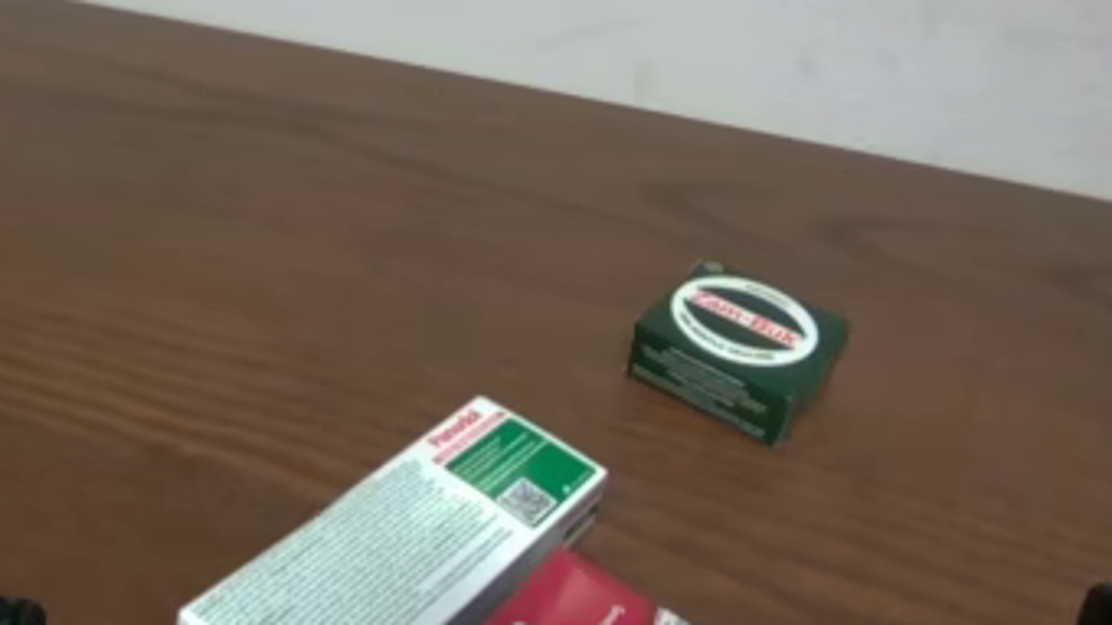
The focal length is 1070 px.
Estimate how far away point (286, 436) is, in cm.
35.6
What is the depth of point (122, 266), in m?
0.429
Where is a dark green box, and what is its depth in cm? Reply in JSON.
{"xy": [737, 348], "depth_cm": 38.3}
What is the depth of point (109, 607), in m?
0.291
